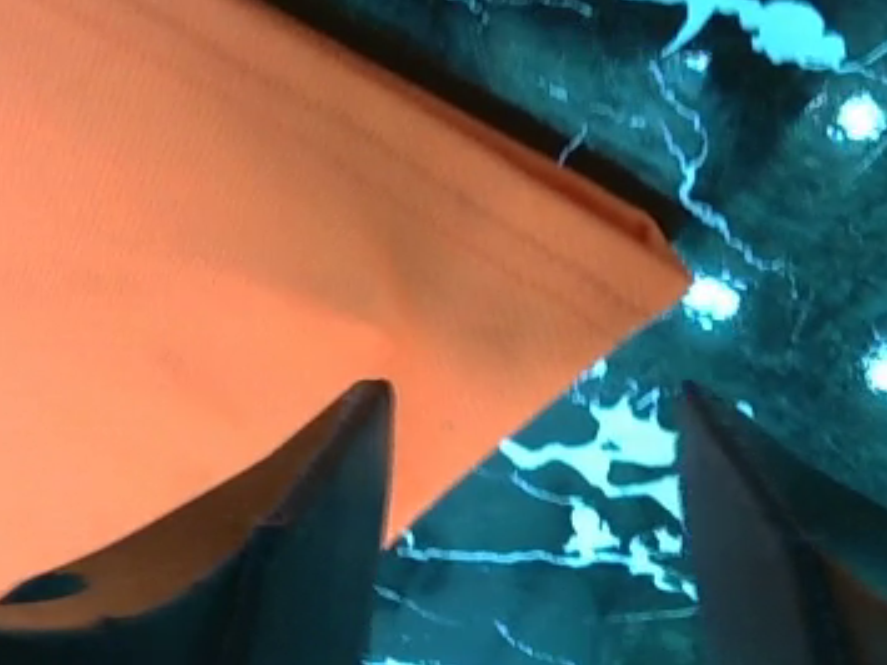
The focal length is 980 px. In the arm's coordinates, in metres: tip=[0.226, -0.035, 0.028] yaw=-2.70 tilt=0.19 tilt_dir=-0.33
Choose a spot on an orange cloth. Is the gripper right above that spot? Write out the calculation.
Orange cloth: pixel (86, 221)
Spot straight below the gripper: (540, 353)
Offset right in the picture: about -0.075 m
Offset up in the picture: about 0.016 m
Picture right, in the arm's axes = (cos(yaw), sin(yaw)) = (cos(-2.70), sin(-2.70)) = (-0.904, -0.427)
Picture up, in the arm's axes = (-sin(yaw), cos(yaw)) = (0.427, -0.904)
Move = offset right * picture right + offset up * picture up = -0.075 * (-0.904, -0.427) + 0.016 * (0.427, -0.904) = (0.075, 0.018) m
New position = tip + move = (0.226, -0.035) + (0.075, 0.018) = (0.301, -0.017) m
Length of the move = sqrt(0.075^2 + 0.018^2) = 0.077 m
Lined up (within 0.02 m)? 0.077 >= 0.02, so no
